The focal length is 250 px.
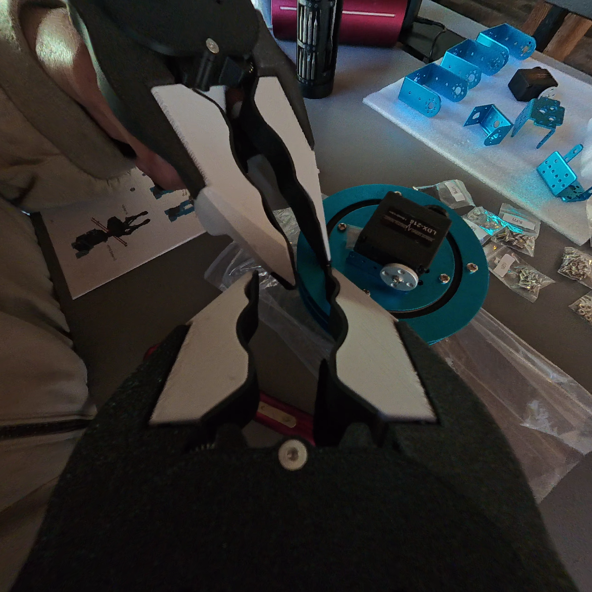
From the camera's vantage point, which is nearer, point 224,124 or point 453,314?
point 224,124

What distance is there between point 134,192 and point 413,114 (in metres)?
0.37

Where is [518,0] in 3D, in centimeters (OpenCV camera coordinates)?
(199.3, -264.5, 222.5)

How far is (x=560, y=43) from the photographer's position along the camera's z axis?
1638 mm

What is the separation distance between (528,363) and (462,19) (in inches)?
24.63

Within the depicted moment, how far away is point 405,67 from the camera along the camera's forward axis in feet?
1.27

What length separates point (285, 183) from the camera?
5.50 inches

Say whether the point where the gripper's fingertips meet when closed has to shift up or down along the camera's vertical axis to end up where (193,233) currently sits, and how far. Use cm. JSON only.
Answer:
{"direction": "up", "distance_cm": 5.0}

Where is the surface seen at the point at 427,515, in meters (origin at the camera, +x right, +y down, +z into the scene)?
(0.023, 0.038, 0.043)

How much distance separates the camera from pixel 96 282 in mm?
236

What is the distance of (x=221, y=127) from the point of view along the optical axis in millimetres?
112

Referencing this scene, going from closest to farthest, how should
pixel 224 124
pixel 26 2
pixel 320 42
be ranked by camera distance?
pixel 224 124
pixel 26 2
pixel 320 42

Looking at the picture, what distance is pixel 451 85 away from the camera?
0.33 m

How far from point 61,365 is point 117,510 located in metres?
0.20

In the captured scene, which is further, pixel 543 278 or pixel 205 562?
pixel 543 278

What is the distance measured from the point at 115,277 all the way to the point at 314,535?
0.888ft

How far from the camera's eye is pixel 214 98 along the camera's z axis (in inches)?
5.17

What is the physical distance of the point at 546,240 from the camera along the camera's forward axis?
25.4 cm

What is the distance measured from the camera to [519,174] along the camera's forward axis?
0.29m

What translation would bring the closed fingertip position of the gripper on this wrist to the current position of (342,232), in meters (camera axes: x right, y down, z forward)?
(0.032, -0.027, 0.016)

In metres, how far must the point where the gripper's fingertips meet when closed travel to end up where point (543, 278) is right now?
0.25

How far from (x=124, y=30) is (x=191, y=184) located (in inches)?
2.23

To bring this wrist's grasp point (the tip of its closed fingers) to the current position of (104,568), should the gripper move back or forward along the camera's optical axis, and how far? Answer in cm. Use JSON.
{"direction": "back", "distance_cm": 11.4}

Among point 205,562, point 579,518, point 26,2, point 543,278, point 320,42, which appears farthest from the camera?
point 320,42

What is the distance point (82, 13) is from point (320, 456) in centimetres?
15.9

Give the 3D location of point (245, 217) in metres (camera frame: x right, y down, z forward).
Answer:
(-0.024, -0.037, 0.116)

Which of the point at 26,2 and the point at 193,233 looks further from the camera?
the point at 193,233
